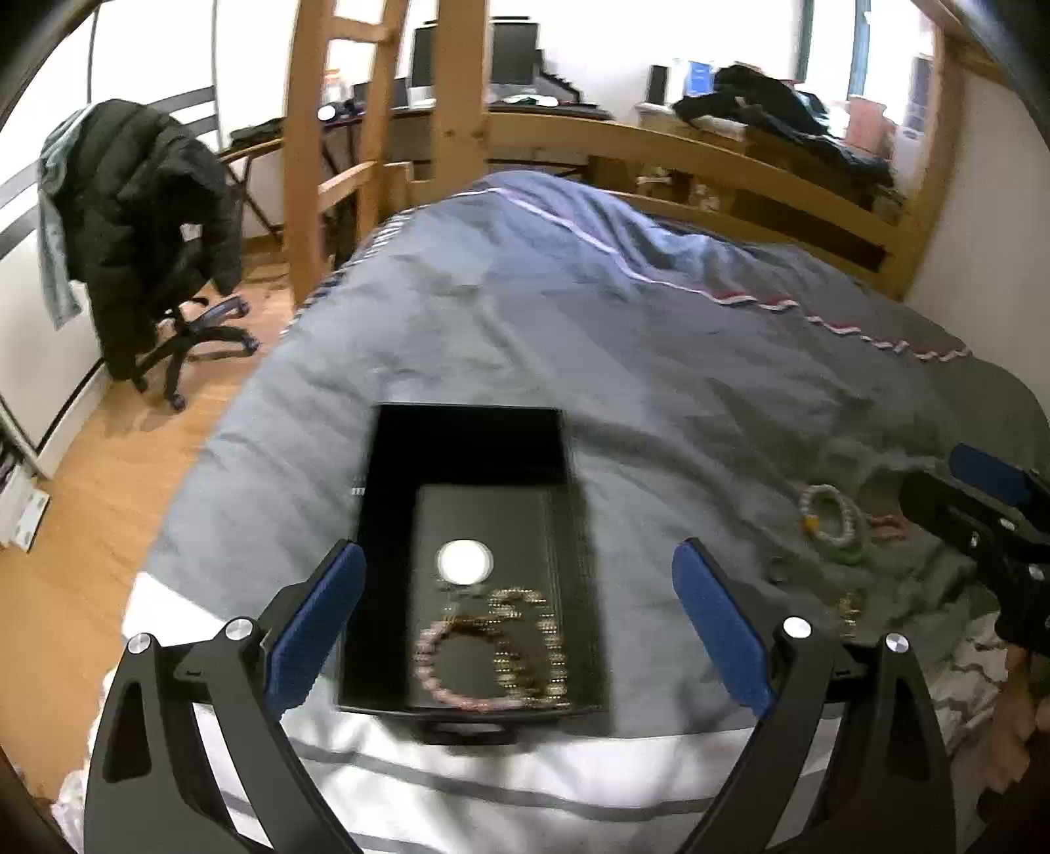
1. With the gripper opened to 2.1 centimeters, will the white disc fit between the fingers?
No.
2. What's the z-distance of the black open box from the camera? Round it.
26 centimeters.
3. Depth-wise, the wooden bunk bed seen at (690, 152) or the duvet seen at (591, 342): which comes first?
The duvet.
